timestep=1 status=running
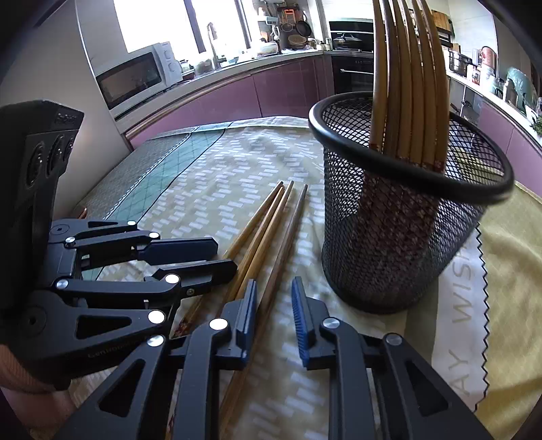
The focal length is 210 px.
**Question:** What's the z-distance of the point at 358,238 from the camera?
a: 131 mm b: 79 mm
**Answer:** b: 79 mm

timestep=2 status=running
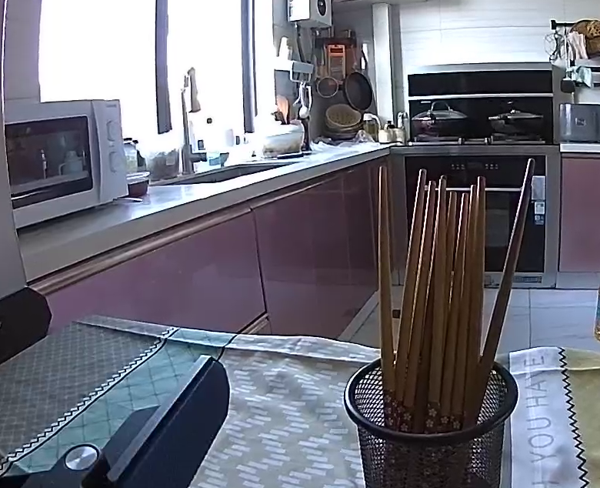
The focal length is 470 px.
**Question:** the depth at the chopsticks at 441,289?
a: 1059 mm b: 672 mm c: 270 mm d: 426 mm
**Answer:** c: 270 mm

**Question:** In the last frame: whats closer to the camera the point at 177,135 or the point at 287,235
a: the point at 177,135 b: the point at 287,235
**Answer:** b: the point at 287,235

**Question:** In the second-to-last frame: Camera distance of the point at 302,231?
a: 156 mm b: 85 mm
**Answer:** a: 156 mm

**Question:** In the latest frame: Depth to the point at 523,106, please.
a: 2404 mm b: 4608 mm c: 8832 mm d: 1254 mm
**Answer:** a: 2404 mm

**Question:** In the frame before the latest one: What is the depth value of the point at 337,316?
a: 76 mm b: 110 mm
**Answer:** b: 110 mm

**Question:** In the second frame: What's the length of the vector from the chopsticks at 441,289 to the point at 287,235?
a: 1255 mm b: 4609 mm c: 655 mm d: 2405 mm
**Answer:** a: 1255 mm

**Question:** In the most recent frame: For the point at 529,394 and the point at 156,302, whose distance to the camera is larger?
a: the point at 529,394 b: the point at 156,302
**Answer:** b: the point at 156,302

